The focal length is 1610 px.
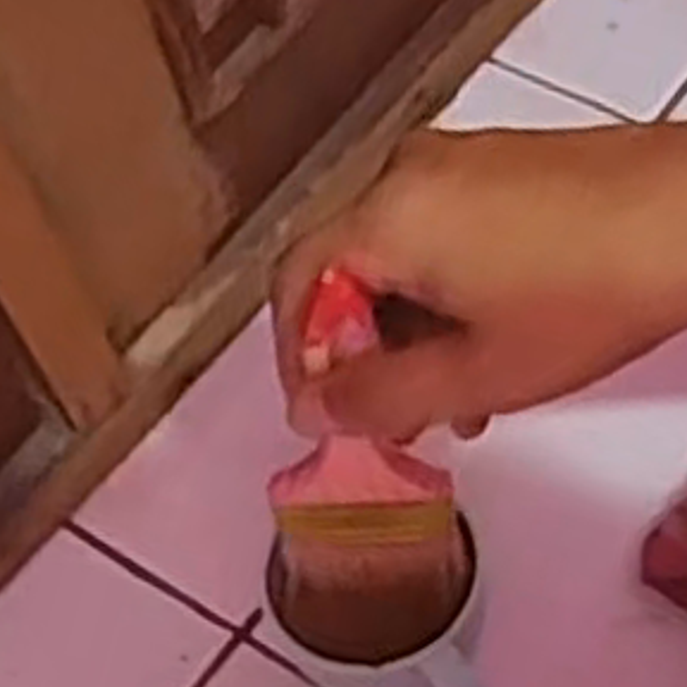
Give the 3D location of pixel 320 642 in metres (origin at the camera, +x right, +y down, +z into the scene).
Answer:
(-0.008, 0.101, 0.541)

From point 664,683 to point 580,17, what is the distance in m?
0.340

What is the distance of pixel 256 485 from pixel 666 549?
17.4 centimetres

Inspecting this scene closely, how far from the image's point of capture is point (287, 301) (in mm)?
448

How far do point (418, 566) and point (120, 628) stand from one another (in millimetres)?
153

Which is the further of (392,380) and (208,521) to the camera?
(208,521)

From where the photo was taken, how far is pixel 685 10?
769 millimetres

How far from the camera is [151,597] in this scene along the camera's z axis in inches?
25.16

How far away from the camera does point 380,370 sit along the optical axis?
433mm

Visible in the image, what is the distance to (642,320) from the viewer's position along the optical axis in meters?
0.395

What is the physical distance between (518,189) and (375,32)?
13.04 inches

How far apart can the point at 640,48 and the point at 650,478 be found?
0.768 ft

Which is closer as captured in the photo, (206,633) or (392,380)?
(392,380)

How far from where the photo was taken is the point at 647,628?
1.952ft

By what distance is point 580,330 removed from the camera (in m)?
0.400

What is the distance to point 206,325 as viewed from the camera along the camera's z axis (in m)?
0.681

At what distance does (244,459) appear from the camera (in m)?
0.674

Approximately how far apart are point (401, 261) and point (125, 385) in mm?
260

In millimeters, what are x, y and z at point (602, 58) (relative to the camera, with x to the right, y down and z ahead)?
(123, -135, 760)

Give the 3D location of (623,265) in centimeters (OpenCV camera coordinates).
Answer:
(6.9, -1.9, 39.2)
